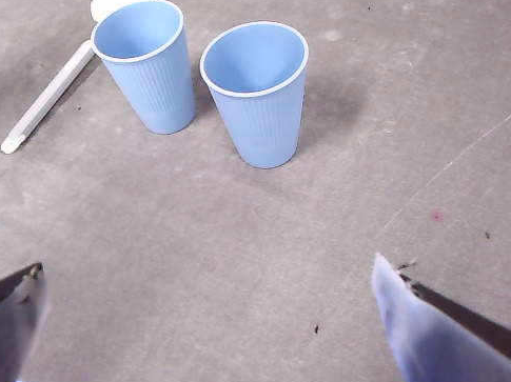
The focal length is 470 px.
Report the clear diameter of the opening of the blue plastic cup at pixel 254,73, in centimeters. 7.5
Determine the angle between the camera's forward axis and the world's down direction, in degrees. 33
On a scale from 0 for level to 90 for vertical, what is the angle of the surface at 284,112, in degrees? 83
